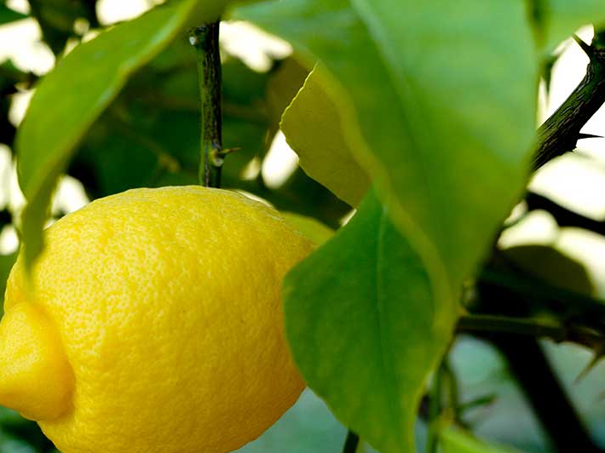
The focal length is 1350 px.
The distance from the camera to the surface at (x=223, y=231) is 0.35 metres.
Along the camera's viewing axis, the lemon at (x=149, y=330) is 0.34 metres out.
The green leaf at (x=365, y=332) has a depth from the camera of 0.31 metres.
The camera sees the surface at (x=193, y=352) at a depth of 0.34 metres.
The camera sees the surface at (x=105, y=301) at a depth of 0.34 metres.
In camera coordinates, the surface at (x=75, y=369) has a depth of 0.35 metres.
